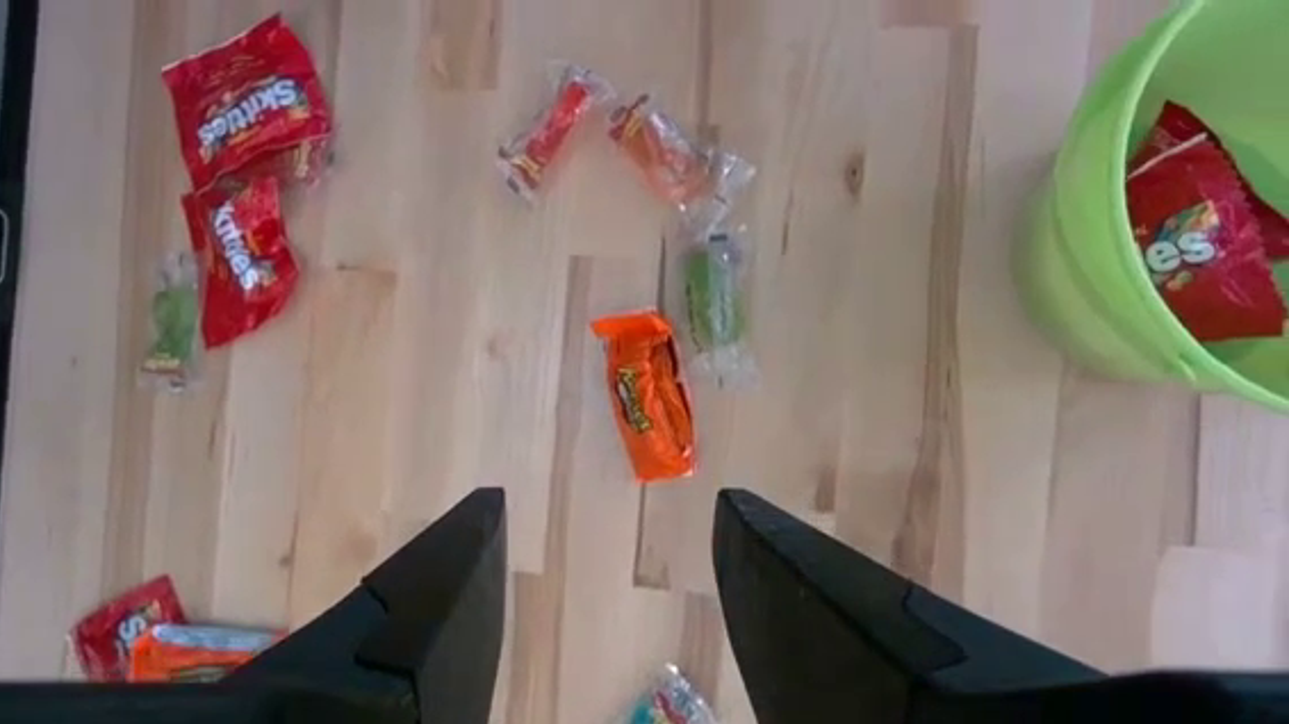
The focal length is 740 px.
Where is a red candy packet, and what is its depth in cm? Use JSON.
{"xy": [251, 105], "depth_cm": 37.7}
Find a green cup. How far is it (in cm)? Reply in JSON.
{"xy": [1208, 60], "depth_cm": 26.0}
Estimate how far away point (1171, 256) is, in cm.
25.6
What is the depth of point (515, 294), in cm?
36.3
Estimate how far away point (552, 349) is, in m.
0.359
